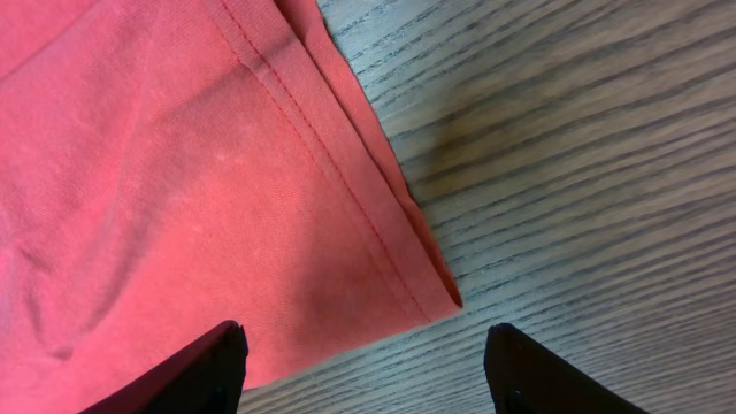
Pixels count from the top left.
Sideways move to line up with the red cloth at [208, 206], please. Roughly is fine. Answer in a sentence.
Measured left/right from the fingertips, the red cloth sits 6 cm to the left.
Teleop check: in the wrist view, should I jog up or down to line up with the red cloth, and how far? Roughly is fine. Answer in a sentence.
Relative to where the jaws point in the wrist view, the red cloth is 1 cm up.
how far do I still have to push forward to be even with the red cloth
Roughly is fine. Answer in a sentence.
The gripper's remaining advance to be level with the red cloth is 6 cm.
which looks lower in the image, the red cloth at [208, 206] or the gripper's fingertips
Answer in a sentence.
In the image, the gripper's fingertips appear lower than the red cloth at [208, 206].
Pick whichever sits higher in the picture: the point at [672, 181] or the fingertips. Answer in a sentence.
The point at [672, 181] is higher in the picture.
